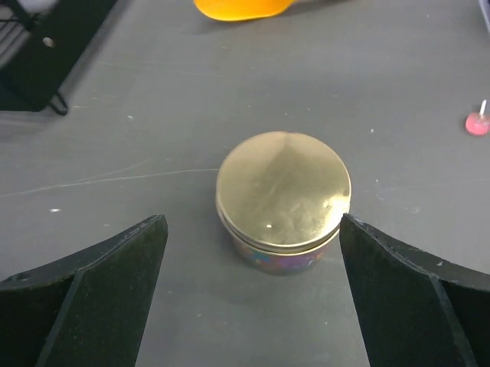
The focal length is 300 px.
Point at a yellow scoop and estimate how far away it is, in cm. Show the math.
Location: (225, 11)
Edge pixels: (200, 10), (283, 10)
Span in the image = 283 − 200 = 83 px
Physical span ≈ 10.6 cm
Depth = focal length × physical span ÷ span in the image = 300 × 10.6 ÷ 83 = 38.3 cm
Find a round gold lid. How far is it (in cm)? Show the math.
Location: (283, 185)
Edge pixels: (216, 186), (350, 197)
Span in the image = √((350 − 216)² + (197 − 186)²) = 134 px
Physical span ≈ 8.1 cm
Depth = focal length × physical span ÷ span in the image = 300 × 8.1 ÷ 134 = 18.1 cm
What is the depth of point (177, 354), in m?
0.200
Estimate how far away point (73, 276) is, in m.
0.079
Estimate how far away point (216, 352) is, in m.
0.199
